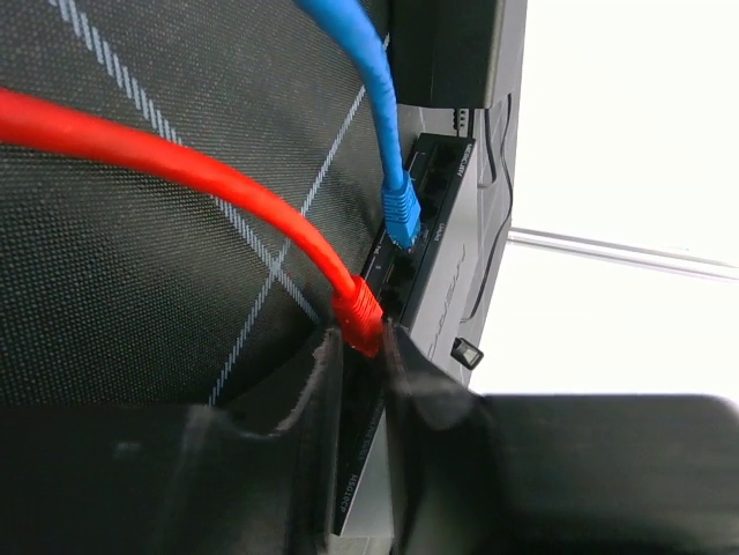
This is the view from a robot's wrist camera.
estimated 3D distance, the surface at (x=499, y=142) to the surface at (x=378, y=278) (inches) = 13
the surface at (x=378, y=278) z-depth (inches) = 7
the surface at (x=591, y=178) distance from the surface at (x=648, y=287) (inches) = 8
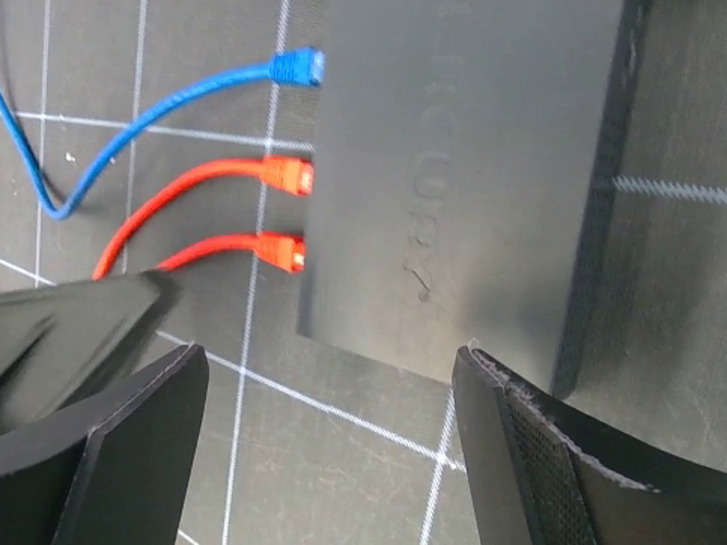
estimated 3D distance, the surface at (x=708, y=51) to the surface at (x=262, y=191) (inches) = 7
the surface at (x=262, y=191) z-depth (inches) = 11
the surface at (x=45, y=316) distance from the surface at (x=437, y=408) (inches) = 6
